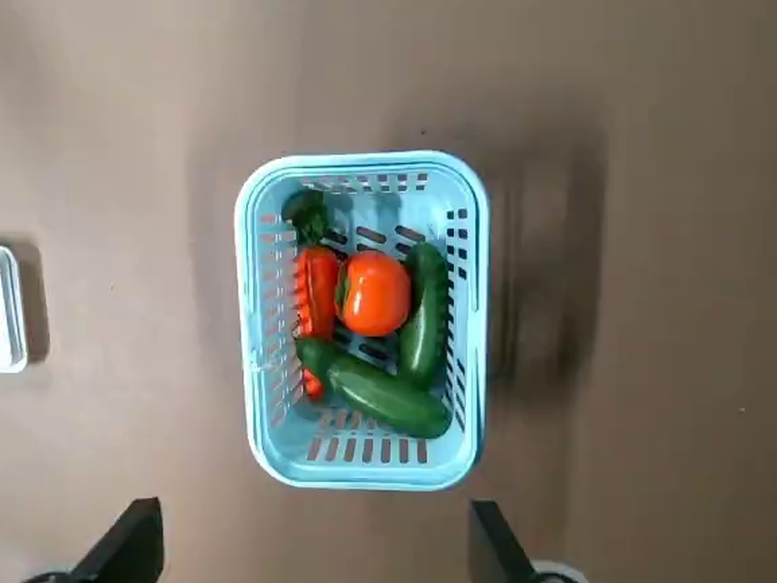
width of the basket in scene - 19.8 cm.
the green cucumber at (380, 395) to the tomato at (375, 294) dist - 9.7 cm.
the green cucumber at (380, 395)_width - 4.4 cm.
